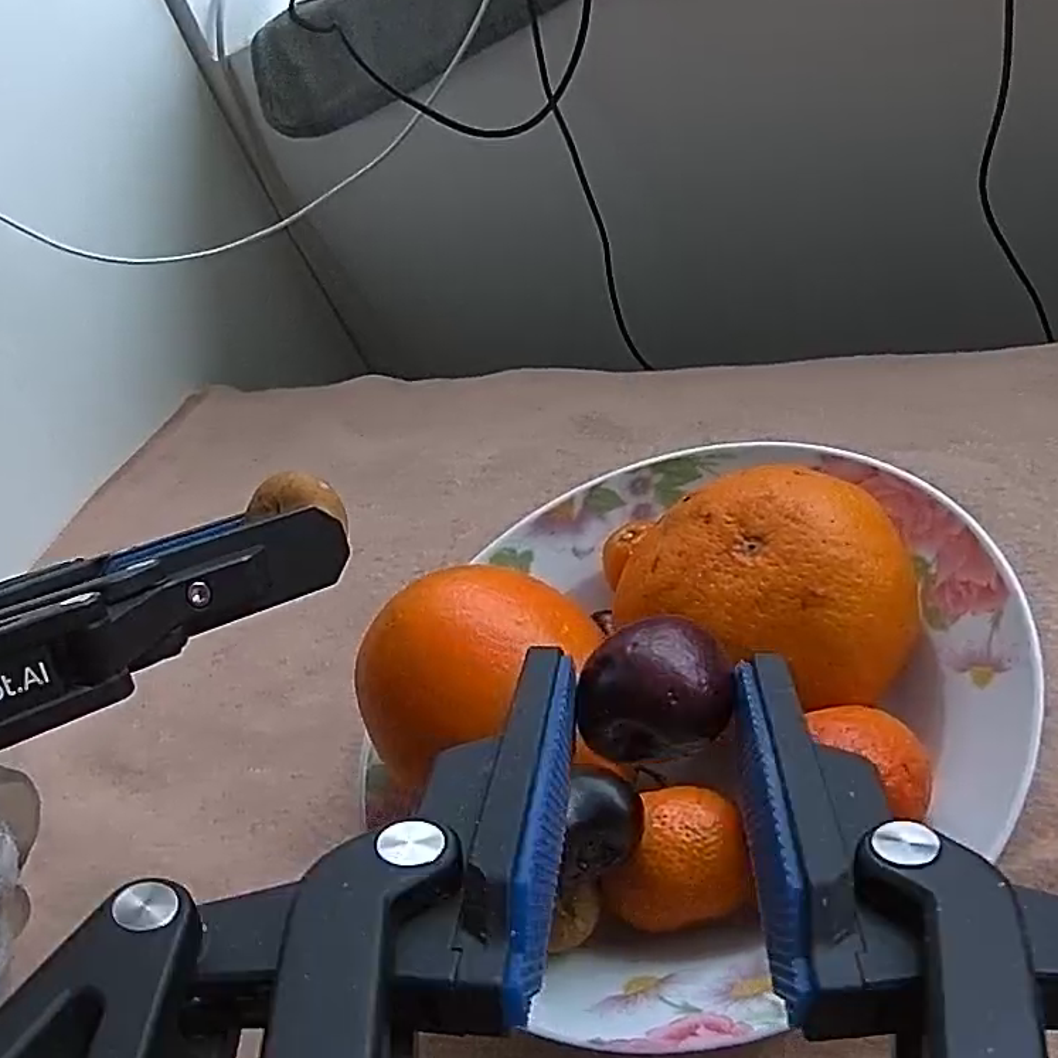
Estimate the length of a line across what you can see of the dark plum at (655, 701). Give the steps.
True span ≈ 2.0 cm
Edges: (641, 620), (665, 756)
Apparent span = √((665 - 641)² + (756 - 620)²) = 138 px
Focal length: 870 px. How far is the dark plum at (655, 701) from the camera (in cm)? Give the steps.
Depth = focal length × true span / apparent span = 870 × 2.0 / 138 = 12.6 cm
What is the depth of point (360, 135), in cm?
52.2
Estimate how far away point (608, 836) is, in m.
0.160
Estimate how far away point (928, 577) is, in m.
0.218
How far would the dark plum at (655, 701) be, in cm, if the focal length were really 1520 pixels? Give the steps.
Depth = focal length × true span / apparent span = 1520 × 2.0 / 138 = 22.0 cm
